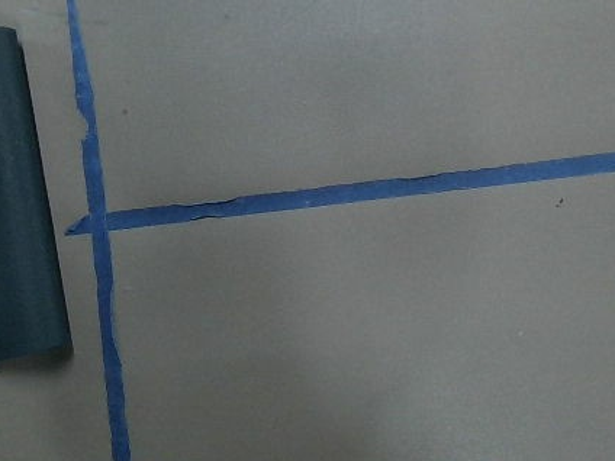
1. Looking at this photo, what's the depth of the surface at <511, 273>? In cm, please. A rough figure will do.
35
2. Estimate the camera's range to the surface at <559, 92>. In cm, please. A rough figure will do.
35
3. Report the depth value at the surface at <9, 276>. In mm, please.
351
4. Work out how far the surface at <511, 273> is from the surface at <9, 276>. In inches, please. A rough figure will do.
10
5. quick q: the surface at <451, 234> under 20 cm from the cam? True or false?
False.
